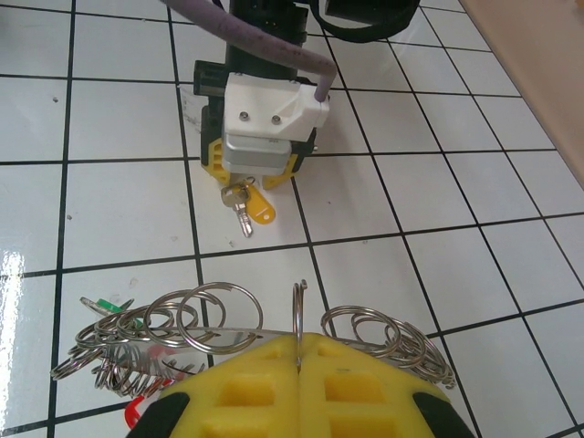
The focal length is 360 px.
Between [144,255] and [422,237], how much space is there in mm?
262

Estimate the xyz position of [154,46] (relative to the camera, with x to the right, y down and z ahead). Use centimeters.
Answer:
(-15.1, -19.4, 39.5)

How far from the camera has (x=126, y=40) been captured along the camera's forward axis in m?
0.388

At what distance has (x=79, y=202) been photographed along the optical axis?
0.291m

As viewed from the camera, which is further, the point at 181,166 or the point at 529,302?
the point at 529,302

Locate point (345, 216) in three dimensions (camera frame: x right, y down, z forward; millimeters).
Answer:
(52, -6, 352)

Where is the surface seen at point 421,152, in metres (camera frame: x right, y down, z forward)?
(0.153, -0.083, 0.424)

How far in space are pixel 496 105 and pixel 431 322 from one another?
363 millimetres

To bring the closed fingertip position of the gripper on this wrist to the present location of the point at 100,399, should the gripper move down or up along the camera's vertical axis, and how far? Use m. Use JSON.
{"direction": "down", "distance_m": 0.081}

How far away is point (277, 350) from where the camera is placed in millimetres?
81

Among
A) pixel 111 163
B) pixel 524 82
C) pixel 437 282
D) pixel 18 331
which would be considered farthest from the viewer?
pixel 524 82

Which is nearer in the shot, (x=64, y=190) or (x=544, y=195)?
(x=64, y=190)

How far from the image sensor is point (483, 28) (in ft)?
2.094

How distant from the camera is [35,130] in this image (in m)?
0.311

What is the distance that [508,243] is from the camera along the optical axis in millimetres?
392

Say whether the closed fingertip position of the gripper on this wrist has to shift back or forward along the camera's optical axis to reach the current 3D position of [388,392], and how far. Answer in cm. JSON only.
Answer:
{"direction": "back", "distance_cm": 2.8}

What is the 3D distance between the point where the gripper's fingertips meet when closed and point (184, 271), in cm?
21.3

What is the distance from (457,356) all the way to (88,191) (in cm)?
34.6

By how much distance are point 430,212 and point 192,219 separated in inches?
9.62

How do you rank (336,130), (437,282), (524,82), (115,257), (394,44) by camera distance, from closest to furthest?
(115,257) < (437,282) < (336,130) < (394,44) < (524,82)

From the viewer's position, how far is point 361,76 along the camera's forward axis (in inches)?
18.25

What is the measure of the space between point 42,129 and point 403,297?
1.163 ft

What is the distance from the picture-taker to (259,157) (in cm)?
22.1

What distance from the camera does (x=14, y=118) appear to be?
1.022 feet

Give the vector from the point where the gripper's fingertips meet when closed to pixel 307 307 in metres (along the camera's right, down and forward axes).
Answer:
(0.011, 0.036, 0.207)

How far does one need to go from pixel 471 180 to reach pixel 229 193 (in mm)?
287
